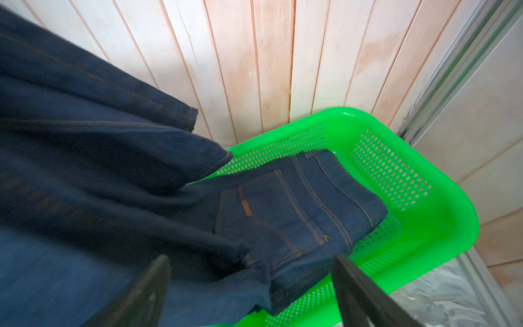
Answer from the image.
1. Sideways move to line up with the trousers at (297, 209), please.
Right 8.8 centimetres
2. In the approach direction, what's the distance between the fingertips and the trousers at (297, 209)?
18.8 centimetres
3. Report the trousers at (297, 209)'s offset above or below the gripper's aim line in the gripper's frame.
Down 13.0 centimetres
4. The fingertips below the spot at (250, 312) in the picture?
No
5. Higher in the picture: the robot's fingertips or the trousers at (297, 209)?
The trousers at (297, 209)
